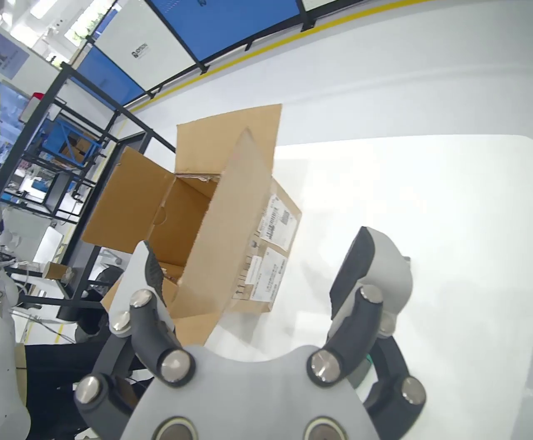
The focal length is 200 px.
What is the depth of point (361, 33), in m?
1.454
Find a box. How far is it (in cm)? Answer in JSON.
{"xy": [221, 231], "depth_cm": 25.3}
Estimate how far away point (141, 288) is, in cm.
8.9
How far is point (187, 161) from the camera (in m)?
0.478
